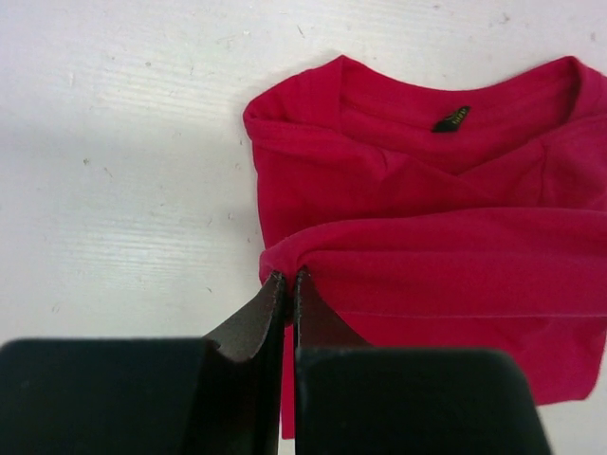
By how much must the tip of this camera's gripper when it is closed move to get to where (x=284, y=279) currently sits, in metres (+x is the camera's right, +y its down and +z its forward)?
(-0.001, -0.007, -0.019)

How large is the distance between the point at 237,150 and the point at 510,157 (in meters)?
0.164

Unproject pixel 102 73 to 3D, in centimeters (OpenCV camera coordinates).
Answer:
(-11.1, -8.4, 19.6)

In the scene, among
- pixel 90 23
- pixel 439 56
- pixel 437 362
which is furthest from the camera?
pixel 439 56

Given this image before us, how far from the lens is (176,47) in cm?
19.8

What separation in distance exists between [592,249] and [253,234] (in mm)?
177

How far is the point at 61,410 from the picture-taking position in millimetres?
30

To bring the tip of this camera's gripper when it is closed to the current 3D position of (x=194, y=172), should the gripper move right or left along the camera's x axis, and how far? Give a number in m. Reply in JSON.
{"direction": "left", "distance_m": 0.058}

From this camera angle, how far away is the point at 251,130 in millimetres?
200

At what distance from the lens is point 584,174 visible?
22.3 cm

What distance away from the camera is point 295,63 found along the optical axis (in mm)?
207

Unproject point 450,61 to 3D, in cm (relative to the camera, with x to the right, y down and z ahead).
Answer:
(8.3, -10.0, 21.7)

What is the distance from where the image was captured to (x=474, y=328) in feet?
0.779

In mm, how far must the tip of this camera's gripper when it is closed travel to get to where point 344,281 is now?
25

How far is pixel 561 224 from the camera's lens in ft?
0.553

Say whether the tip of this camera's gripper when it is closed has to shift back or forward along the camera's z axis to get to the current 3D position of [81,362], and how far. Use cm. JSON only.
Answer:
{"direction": "back", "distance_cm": 11.6}

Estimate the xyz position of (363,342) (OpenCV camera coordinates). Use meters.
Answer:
(0.011, 0.024, 0.078)

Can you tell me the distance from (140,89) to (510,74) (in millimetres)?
217

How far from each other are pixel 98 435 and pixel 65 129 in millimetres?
219

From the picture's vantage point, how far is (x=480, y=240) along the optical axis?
165 mm

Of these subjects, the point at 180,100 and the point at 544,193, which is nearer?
the point at 180,100

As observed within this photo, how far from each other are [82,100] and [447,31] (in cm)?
20.8

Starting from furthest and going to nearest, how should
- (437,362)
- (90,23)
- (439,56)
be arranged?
(439,56)
(90,23)
(437,362)

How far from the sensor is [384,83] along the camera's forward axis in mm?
212

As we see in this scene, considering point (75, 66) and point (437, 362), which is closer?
point (437, 362)

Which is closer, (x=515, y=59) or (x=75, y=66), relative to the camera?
(x=75, y=66)
